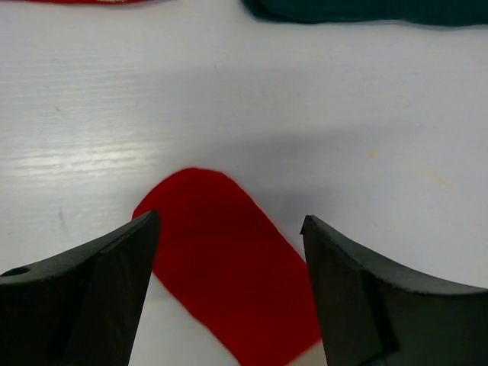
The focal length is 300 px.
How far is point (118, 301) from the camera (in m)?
0.102
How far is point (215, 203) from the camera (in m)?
0.196
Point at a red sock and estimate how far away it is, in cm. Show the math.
Position in the image: (224, 262)
Edges: (158, 184), (302, 351)
Size in the image = √((302 - 158)² + (351 - 184)²) = 221 px
True size ≈ 15.1 cm
Distance from the camera = focal length × true size / size in the image = 300 × 15.1 / 221 = 20.5 cm
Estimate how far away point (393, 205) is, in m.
0.229
